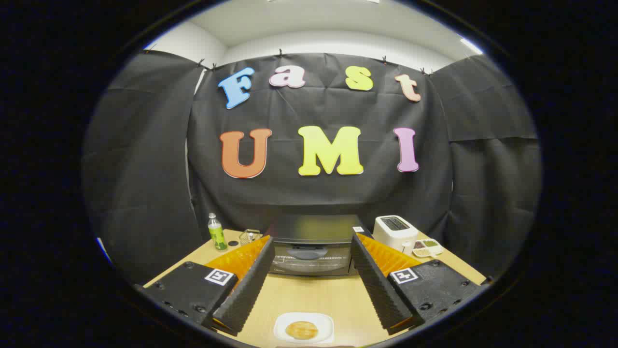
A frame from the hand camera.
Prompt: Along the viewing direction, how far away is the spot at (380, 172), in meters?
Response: 0.81 meters.

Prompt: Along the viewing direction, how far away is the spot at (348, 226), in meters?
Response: 0.48 meters.

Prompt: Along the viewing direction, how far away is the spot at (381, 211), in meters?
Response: 0.82 meters.

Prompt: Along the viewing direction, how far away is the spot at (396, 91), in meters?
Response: 0.86 meters.

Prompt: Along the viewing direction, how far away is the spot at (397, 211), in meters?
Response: 0.83 meters.

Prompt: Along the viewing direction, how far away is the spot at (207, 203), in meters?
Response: 0.80 meters.

